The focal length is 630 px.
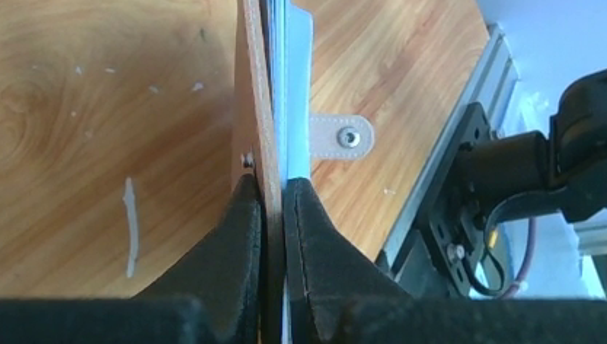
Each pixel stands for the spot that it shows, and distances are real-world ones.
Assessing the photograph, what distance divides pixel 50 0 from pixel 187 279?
156 millimetres

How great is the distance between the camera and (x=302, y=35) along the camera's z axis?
152 millimetres

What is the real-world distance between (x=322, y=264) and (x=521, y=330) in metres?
0.059

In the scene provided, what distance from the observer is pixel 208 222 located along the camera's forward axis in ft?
0.826

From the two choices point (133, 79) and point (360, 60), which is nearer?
point (133, 79)

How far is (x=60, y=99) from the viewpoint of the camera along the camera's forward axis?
20.2 cm

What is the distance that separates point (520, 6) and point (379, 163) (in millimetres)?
432

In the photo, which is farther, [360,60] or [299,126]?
[360,60]

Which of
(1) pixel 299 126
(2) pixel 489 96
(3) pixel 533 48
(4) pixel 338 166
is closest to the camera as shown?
(1) pixel 299 126

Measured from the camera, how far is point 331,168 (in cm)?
34.0

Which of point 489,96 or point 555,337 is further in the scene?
point 489,96

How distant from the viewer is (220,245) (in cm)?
10.0

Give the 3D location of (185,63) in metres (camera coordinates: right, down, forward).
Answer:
(-0.049, -0.045, 0.258)

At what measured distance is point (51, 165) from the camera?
0.642 feet

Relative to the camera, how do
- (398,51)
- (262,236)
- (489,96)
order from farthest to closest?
(489,96), (398,51), (262,236)

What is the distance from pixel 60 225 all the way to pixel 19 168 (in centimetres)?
2.2

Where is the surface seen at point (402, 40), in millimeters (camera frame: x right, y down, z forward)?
(74, -99, 466)

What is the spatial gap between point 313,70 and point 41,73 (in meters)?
0.173

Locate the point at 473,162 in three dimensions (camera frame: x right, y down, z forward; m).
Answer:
(0.126, -0.008, 0.471)

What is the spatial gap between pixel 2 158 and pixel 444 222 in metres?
0.315

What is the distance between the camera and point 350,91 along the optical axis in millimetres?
376

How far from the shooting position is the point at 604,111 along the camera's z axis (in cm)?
40.9

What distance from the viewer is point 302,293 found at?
8.2cm
